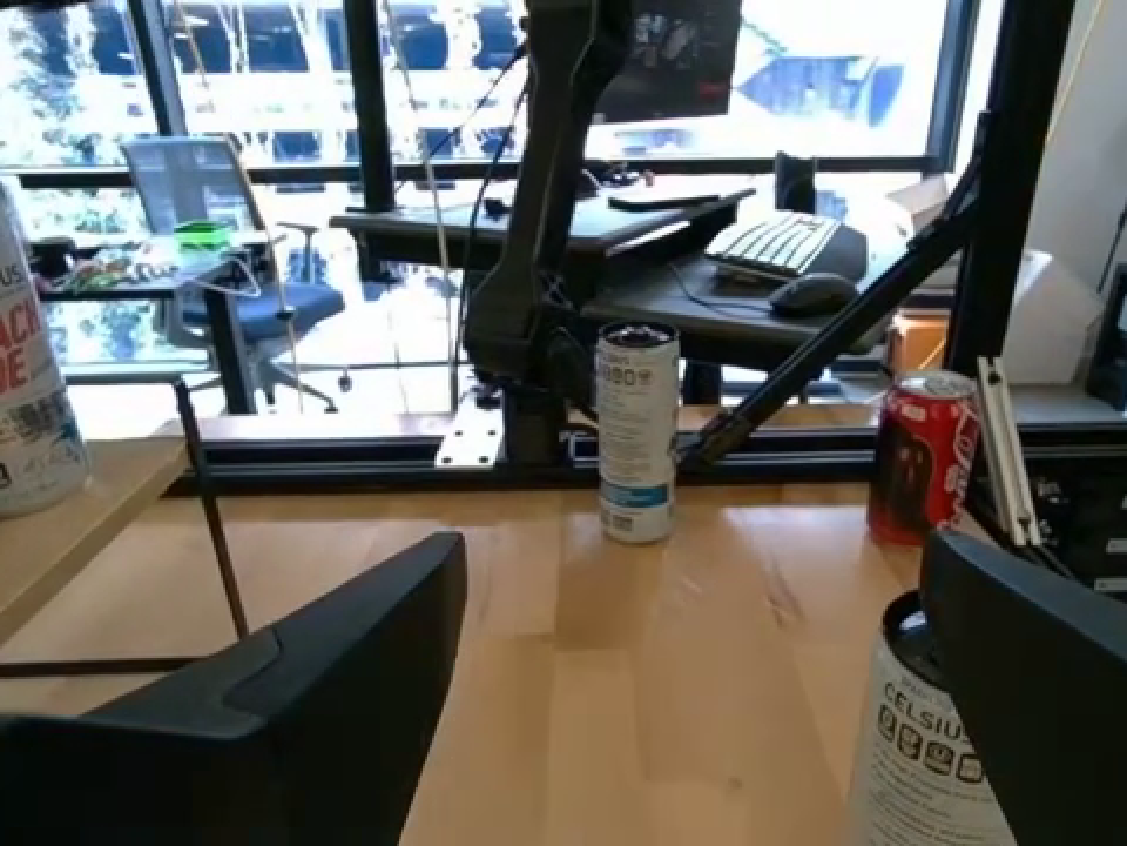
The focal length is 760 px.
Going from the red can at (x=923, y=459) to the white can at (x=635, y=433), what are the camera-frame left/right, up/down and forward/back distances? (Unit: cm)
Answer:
left by 19.9 centimetres, up by 1.8 centimetres, forward by 0.9 centimetres
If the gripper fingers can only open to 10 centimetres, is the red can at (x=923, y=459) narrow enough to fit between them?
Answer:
yes
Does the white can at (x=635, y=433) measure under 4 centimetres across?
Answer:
no
